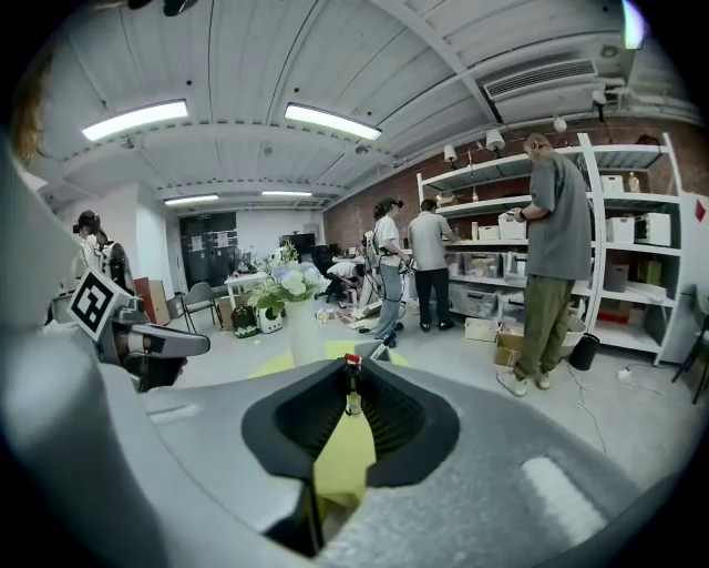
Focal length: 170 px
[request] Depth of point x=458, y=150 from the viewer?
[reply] 191 cm.
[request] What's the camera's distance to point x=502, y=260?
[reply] 142 cm.
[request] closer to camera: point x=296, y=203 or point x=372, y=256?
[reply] Point x=372, y=256.
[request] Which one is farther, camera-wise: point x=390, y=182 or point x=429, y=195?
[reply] Point x=390, y=182.
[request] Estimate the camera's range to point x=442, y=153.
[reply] 213 cm.
